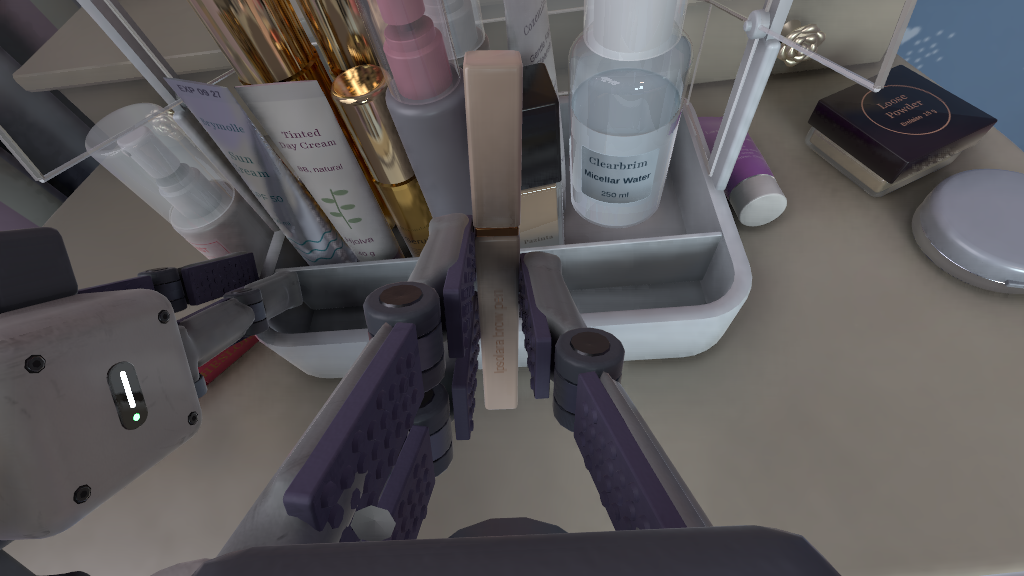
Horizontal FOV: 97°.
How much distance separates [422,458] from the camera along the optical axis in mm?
93

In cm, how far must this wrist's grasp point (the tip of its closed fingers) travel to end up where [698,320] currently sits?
12.2

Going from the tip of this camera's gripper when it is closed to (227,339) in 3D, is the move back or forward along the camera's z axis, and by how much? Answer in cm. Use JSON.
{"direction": "forward", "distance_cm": 4.9}

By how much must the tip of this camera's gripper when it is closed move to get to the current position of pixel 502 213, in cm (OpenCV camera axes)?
(0.1, -2.5, -0.9)

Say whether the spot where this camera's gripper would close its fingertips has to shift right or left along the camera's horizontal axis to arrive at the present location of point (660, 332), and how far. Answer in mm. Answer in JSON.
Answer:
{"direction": "right", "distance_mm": 76}

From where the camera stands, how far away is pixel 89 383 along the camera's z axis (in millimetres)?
114

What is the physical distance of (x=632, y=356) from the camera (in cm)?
24.7

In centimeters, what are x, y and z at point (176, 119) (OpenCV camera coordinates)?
(-15.2, -7.6, 20.6)

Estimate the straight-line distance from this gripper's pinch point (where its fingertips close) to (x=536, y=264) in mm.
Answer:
16

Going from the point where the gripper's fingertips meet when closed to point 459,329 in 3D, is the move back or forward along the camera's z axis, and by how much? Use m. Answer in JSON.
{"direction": "back", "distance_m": 0.033}

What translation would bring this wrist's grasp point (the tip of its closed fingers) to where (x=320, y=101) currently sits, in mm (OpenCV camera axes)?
(-73, -80, 50)

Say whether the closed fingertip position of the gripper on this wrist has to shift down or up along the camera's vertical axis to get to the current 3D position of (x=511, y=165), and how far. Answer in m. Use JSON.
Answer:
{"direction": "up", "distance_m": 0.036}

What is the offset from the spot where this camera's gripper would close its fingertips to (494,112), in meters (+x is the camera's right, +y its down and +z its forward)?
(0.000, -0.046, -0.027)

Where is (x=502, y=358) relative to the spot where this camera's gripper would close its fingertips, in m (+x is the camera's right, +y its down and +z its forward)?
(0.001, 0.020, 0.030)

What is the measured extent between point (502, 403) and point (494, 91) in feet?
0.39

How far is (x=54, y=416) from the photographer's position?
0.11 m

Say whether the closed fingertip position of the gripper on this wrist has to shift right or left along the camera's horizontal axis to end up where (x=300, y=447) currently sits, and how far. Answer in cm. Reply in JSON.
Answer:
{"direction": "left", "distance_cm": 2.3}

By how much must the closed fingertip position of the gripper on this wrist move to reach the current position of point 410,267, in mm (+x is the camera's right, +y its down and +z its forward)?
(-53, -17, 123)
